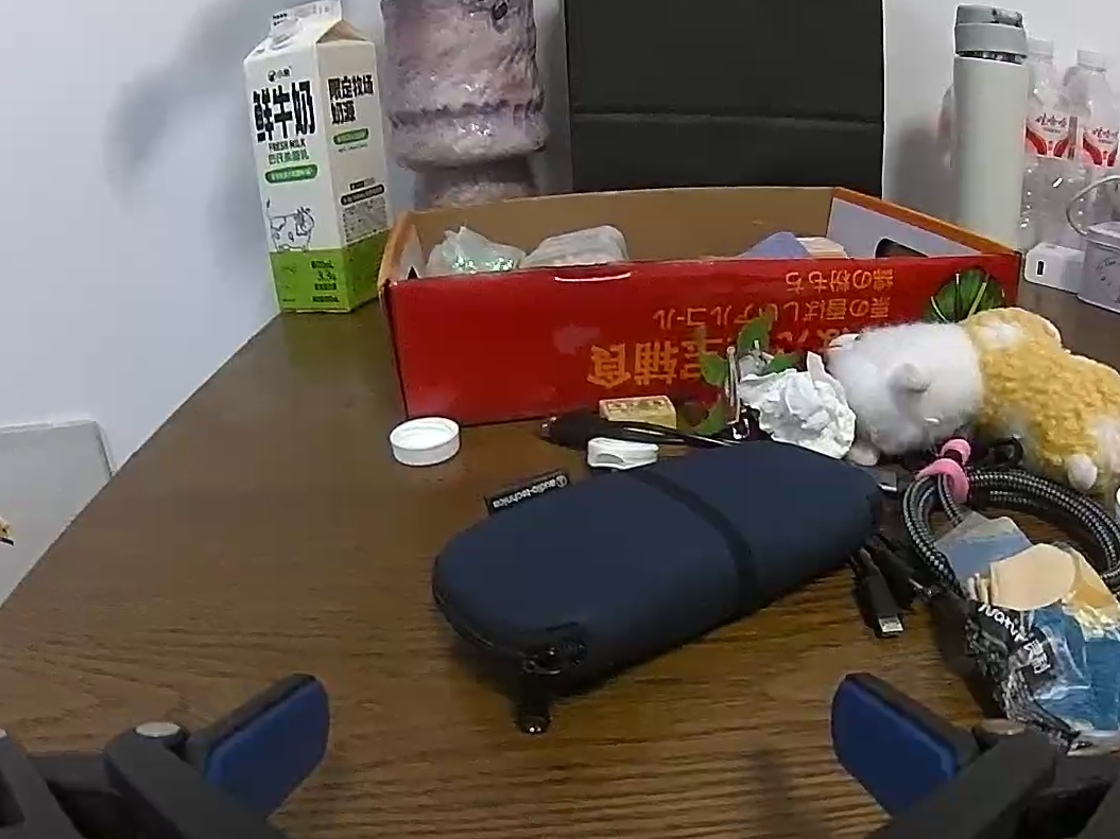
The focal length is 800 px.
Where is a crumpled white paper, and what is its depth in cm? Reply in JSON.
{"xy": [799, 407], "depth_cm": 29.0}
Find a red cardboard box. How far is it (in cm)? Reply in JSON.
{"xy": [696, 338], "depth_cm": 35.7}
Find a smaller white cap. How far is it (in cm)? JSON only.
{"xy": [425, 440], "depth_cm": 33.1}
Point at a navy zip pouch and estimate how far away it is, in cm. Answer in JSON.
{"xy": [655, 546], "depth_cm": 21.2}
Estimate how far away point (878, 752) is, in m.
0.117
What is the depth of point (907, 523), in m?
0.244
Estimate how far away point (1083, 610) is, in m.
0.187
